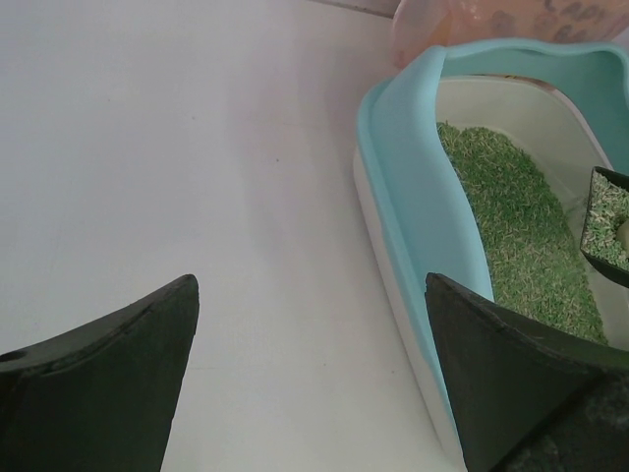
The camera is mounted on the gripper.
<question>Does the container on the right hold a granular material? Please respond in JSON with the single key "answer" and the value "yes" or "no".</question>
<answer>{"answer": "yes"}</answer>
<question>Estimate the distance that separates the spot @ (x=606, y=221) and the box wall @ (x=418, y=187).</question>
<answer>0.163m</answer>
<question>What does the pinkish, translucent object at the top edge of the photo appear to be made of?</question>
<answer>It appears to be made of plastic.</answer>
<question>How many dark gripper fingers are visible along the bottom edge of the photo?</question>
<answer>Two gripper fingers</answer>
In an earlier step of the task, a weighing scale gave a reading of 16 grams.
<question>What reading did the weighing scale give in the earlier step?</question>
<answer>The weighing scale gave a reading of 16 grams.</answer>
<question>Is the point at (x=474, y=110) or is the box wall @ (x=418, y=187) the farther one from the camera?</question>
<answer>the point at (x=474, y=110)</answer>
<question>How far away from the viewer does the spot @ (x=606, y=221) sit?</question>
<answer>0.323m</answer>
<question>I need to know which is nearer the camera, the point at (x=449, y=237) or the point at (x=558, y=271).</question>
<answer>the point at (x=449, y=237)</answer>
